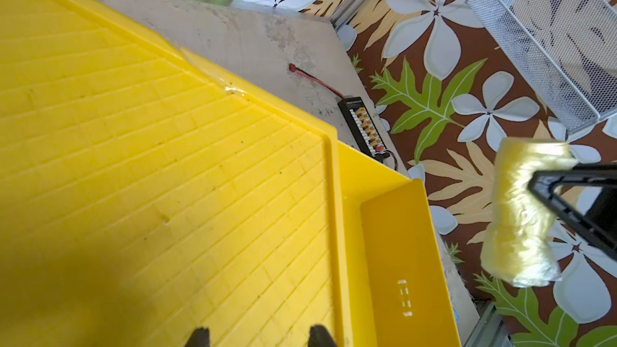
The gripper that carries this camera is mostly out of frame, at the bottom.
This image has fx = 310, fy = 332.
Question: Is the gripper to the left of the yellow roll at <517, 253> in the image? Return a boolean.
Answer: True

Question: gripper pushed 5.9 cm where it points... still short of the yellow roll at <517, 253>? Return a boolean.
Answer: True

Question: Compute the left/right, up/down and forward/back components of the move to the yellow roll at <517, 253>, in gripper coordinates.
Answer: Right by 19.8 cm, then down by 7.6 cm, then forward by 12.5 cm

